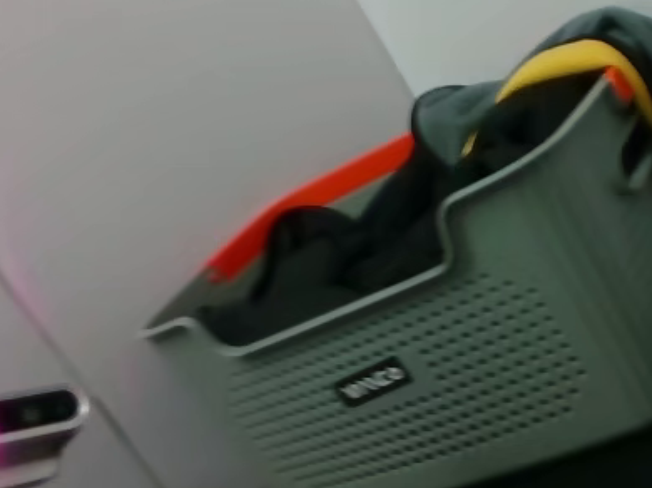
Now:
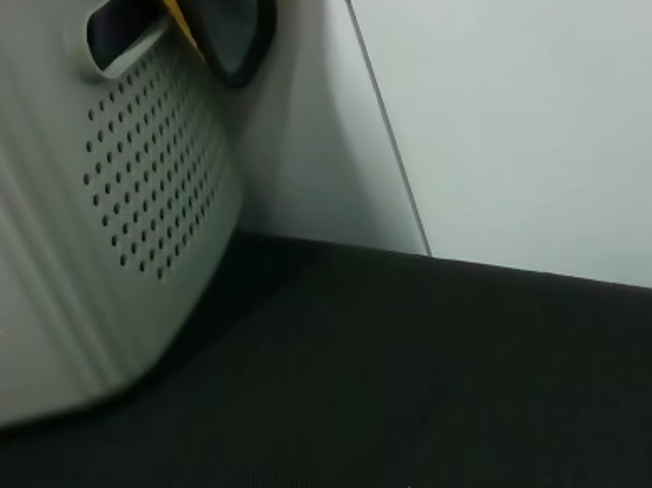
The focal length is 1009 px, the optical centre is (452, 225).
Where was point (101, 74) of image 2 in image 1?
[629, 188]
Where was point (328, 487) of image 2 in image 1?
out of view
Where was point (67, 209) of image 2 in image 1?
[621, 286]
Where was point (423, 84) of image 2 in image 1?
out of view
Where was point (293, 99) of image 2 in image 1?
out of view
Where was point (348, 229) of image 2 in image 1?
out of view
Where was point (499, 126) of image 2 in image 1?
out of view
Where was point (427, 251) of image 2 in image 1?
out of view
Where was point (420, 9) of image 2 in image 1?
out of view
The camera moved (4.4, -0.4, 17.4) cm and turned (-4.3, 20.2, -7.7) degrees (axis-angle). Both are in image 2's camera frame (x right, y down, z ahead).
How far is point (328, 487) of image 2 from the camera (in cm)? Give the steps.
Match in image 1: out of view, so can't triangulate
Depth by eye: about 36.7 cm
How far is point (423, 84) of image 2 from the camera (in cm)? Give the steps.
Match in image 1: out of view, so can't triangulate
Depth by eye: about 50.3 cm
